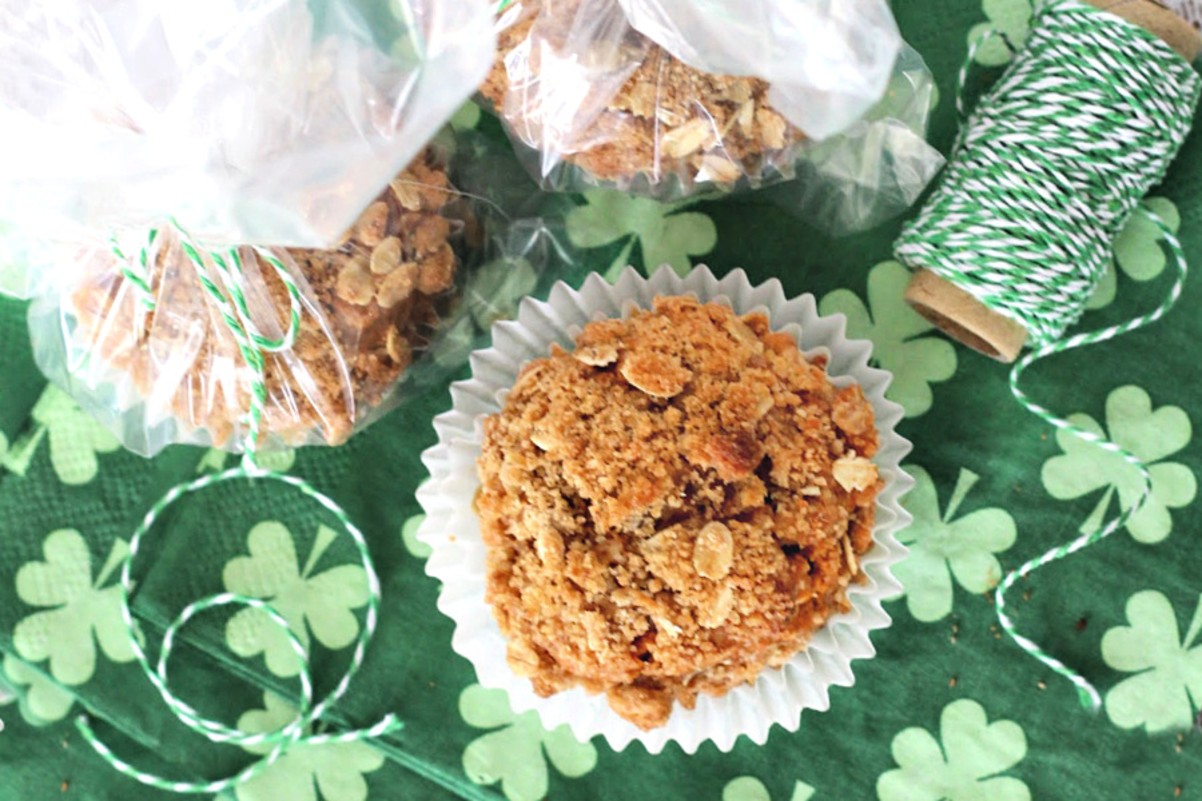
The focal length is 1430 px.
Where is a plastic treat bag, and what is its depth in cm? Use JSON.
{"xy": [342, 317], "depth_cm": 21.8}
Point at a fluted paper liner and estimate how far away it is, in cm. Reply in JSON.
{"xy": [469, 544], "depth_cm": 23.2}
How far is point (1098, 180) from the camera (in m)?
0.23
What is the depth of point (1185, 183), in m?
0.25
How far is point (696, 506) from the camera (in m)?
0.21
